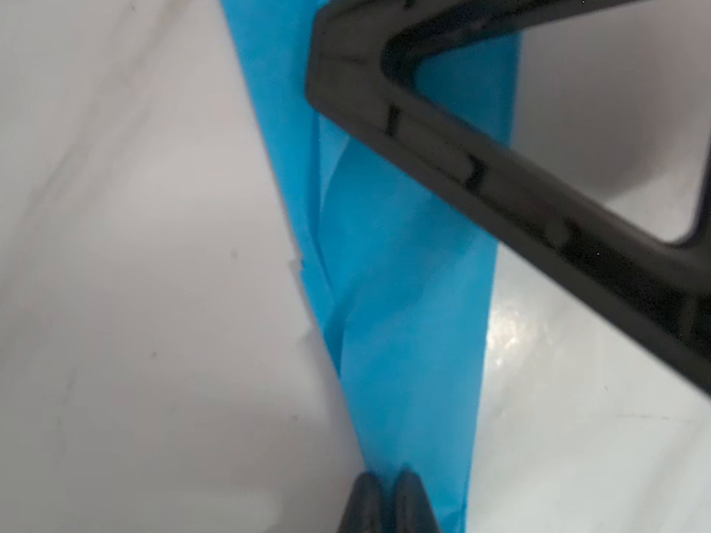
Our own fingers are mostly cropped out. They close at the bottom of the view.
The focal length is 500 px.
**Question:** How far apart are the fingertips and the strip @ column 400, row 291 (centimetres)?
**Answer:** 3.9 centimetres

